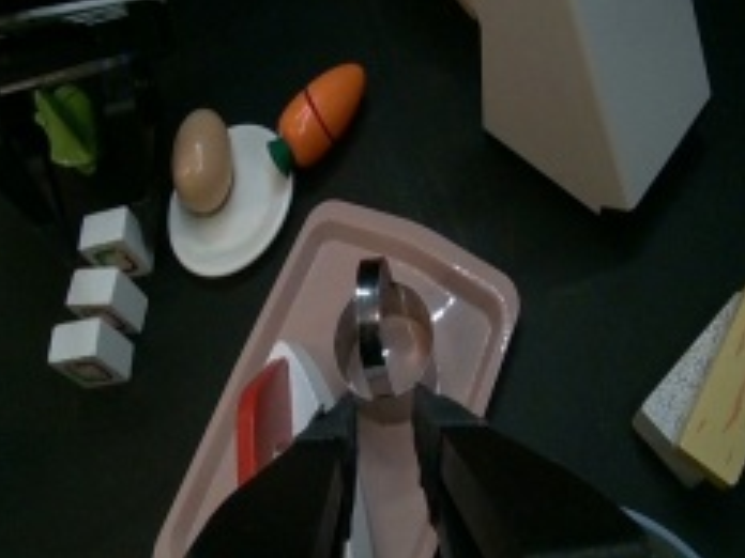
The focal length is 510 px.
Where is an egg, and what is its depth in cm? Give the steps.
Pixel: (200, 158)
Endpoints: (171, 163), (232, 163)
Span in the image = 232 - 171 = 61 px
Real span ≈ 4.8 cm
Distance = focal length · real span / span in the image = 510 · 4.8 / 61 = 40.1 cm
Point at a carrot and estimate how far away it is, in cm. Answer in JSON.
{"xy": [322, 97], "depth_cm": 38.9}
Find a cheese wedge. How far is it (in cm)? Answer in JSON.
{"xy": [714, 386], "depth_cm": 23.8}
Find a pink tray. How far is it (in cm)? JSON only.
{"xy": [464, 283], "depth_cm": 31.9}
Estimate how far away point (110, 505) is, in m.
0.35
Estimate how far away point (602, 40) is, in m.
0.26
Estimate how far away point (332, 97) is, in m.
0.39
